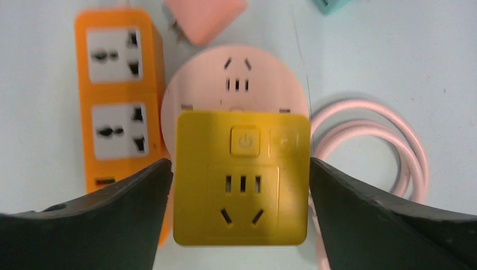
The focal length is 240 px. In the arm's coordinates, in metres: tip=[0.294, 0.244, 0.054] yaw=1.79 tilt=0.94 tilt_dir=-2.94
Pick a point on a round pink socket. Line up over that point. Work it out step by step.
Round pink socket: pixel (234, 78)
Going straight down, the gripper lands at: (239, 163)
Error right in the image ≈ -0.002 m
Error up in the image ≈ 0.058 m
Image right, in the arm's axes = (cos(yaw), sin(yaw)) = (cos(1.79), sin(1.79)) = (-0.217, 0.976)
Image up, in the arm's axes = (-sin(yaw), cos(yaw)) = (-0.976, -0.217)
Move = error right * image right + error up * image up = -0.002 * (-0.217, 0.976) + 0.058 * (-0.976, -0.217) = (-0.056, -0.015) m
Goal = tip + move = (0.294, 0.244) + (-0.056, -0.015) = (0.238, 0.229) m
Distance to move = sqrt((-0.056)^2 + (-0.015)^2) = 0.058 m
Lined up to begin with (within 0.02 m)? 0.058 >= 0.02, so no
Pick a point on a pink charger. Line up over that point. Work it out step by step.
Pink charger: pixel (204, 16)
Going straight down, the gripper lands at: (239, 163)
Error right in the image ≈ -0.023 m
Error up in the image ≈ 0.098 m
Image right, in the arm's axes = (cos(yaw), sin(yaw)) = (cos(1.79), sin(1.79)) = (-0.217, 0.976)
Image up, in the arm's axes = (-sin(yaw), cos(yaw)) = (-0.976, -0.217)
Move = error right * image right + error up * image up = -0.023 * (-0.217, 0.976) + 0.098 * (-0.976, -0.217) = (-0.091, -0.044) m
Goal = tip + move = (0.294, 0.244) + (-0.091, -0.044) = (0.203, 0.200) m
Distance to move = sqrt((-0.091)^2 + (-0.044)^2) = 0.101 m
Lined up to begin with (within 0.02 m)? 0.101 >= 0.02, so no
